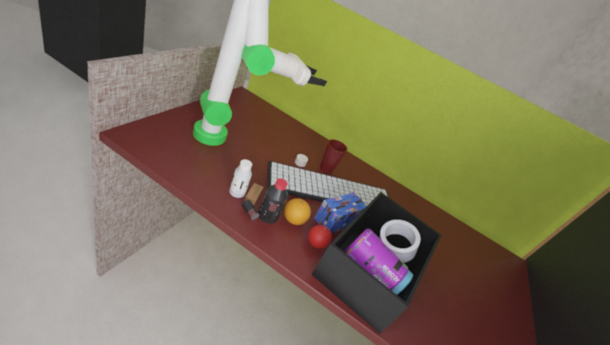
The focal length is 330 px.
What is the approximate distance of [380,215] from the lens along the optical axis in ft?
3.18

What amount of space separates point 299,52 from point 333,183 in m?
0.58

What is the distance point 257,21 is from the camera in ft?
2.71

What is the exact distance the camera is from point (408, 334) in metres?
0.76

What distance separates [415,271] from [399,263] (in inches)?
4.09

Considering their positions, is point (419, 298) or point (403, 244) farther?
point (403, 244)

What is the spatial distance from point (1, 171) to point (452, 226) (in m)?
1.96

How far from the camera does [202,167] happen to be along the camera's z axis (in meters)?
0.94

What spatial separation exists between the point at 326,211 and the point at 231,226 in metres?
0.26

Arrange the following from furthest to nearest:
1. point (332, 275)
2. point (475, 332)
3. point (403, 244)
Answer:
point (403, 244), point (475, 332), point (332, 275)

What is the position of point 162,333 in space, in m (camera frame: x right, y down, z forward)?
(-0.532, 0.605, 1.227)

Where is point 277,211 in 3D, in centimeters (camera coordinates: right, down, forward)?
(-7.1, 10.1, 84.3)

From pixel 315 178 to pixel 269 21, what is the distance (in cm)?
70.3

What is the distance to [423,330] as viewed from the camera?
78.1 cm

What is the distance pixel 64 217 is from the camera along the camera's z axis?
144.0 cm

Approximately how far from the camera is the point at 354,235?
94.4cm

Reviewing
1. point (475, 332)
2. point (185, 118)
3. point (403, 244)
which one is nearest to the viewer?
point (475, 332)

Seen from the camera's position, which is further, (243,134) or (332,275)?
(243,134)

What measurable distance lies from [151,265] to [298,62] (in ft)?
3.50

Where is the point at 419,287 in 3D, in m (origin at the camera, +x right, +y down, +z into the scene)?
(0.307, 0.309, 0.883)

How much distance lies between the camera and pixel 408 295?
697 millimetres

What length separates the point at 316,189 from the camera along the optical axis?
1022 millimetres
